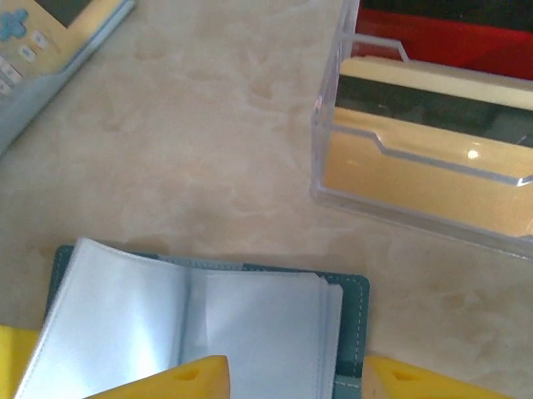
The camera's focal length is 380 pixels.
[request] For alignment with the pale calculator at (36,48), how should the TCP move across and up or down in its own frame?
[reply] 14.2 cm left; 7.5 cm up
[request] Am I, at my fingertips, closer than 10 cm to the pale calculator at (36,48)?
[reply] no
